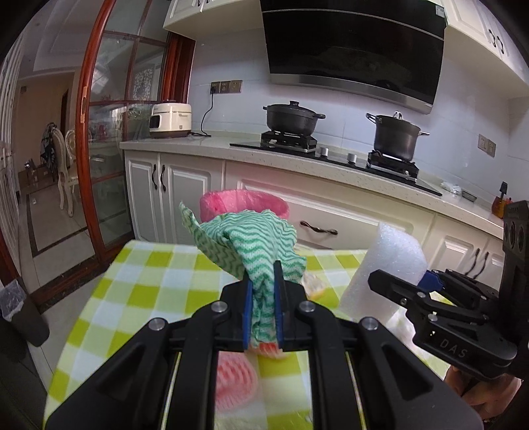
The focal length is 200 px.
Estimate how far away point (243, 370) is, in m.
0.16
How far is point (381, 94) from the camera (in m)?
0.77
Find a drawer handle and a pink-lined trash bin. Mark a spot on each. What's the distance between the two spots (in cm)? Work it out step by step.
Drawer handle: at (304, 223), depth ≈ 66.5 cm
Pink-lined trash bin: at (230, 197), depth ≈ 66.2 cm
Difference in the image plane ≈ 25.5 cm
Depth difference = 66.5 - 66.2 = 0.3 cm
Total distance = √(difference in the image plane² + depth difference²) = √(25.5² + 0.3²) = 25.5 cm
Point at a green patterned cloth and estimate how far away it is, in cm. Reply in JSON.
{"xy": [247, 239], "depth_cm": 11.4}
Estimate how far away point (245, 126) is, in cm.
122.9
